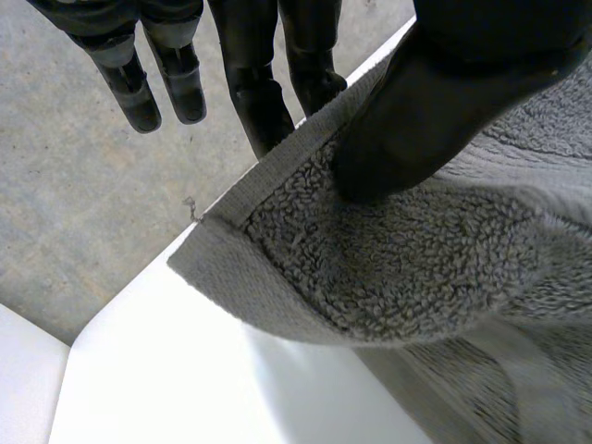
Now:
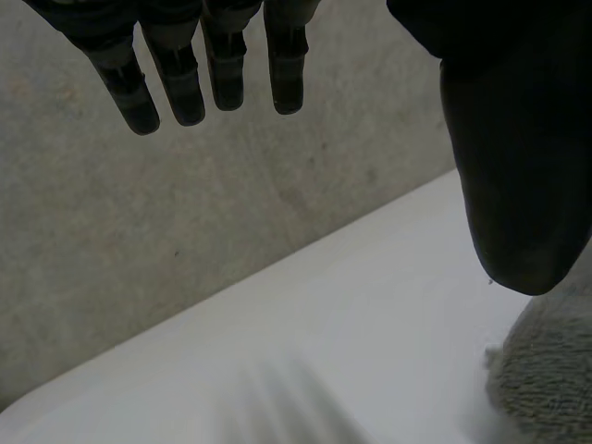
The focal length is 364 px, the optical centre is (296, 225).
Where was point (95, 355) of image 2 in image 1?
[143, 267]
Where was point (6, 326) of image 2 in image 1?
[39, 260]
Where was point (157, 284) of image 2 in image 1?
[182, 177]
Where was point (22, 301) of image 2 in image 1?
[44, 229]
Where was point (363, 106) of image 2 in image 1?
out of view
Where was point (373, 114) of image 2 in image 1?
out of view
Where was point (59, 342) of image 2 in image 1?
[101, 263]
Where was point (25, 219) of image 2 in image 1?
[8, 135]
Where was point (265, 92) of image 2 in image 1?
out of view
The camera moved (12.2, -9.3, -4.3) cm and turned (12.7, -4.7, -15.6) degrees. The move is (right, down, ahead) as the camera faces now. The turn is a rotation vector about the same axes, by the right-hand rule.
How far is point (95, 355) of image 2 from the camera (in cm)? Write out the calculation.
Match in image 1: (143, 267)
Lens distortion: small
Corrected for the turn = (143, 267) rotated by (-12.7, 4.7, 15.6) degrees = (155, 308)
Disparity in x = 155 - 95 = 60 px
Pixels from centre = 155 - 296 = -141 px
Depth = (focal length * move right - pixels from centre * move ahead) / disparity = (364 * 12.2 - (-141) * (-4.3)) / 60 = (4440.8 - 606.3) / 60 = 3834.5 / 60 = 63.9 cm
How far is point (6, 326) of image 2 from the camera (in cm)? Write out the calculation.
Match in image 1: (39, 260)
Lens distortion: small
Corrected for the turn = (39, 260) rotated by (-12.7, 4.7, 15.6) degrees = (65, 273)
Disparity in x = 65 - 6 = 59 px
Pixels from centre = 65 - 296 = -231 px
Depth = (focal length * move right - pixels from centre * move ahead) / disparity = (364 * 12.2 - (-231) * (-4.3)) / 59 = (4440.8 - 993.3) / 59 = 3447.5 / 59 = 58.4 cm
